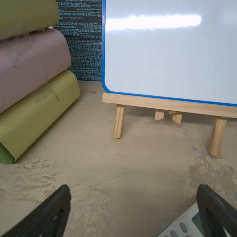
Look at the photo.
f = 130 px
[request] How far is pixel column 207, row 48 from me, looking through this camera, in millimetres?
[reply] Approx. 175 mm.
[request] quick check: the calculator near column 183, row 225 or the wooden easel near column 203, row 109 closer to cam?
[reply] The calculator.
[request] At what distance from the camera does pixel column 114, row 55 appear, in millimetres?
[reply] Approx. 215 mm.
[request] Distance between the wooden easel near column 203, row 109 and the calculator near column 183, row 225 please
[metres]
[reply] Approx. 0.146 m.
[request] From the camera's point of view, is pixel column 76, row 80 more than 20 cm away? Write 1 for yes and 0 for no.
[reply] 1
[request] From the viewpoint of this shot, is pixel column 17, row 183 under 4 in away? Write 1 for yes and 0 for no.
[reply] 0
